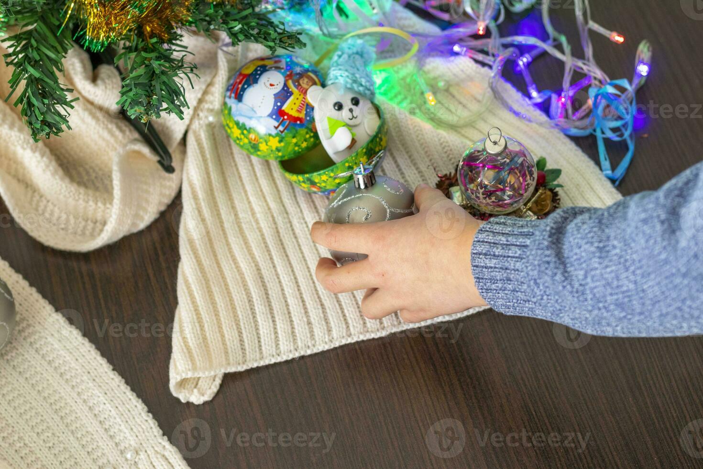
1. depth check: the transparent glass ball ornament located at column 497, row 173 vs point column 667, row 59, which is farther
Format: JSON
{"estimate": "point column 667, row 59"}
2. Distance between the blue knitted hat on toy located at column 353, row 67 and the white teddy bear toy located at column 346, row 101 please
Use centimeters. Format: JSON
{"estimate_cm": 4}
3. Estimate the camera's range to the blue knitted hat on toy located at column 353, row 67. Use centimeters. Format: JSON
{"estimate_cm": 67}
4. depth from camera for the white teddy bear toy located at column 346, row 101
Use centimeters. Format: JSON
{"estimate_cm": 64}
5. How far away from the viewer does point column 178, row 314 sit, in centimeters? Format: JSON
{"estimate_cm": 67}
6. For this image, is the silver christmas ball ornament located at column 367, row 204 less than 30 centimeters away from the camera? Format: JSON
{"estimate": false}
